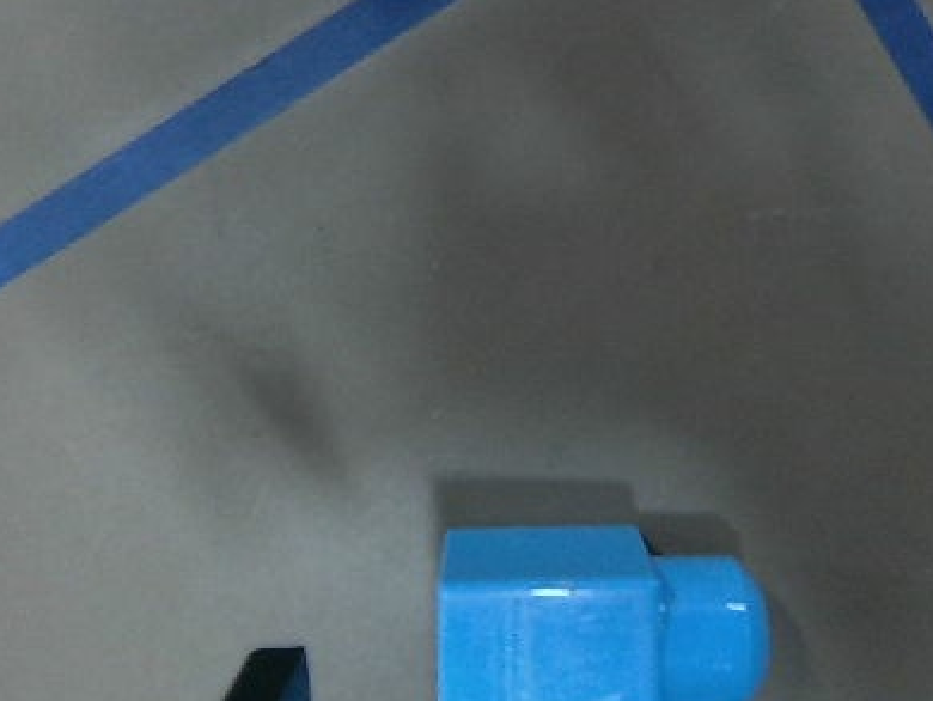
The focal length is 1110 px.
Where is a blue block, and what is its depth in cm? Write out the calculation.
Position in the image: (580, 637)
Edges: (441, 683), (759, 683)
Apparent span = 759 - 441 = 318 px
Actual span ≈ 5.5 cm
Distance from the camera = focal length * actual span / apparent span = 1110 * 5.5 / 318 = 19.2 cm
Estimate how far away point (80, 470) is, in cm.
20.9
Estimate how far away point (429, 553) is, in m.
0.21
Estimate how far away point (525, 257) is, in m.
0.21
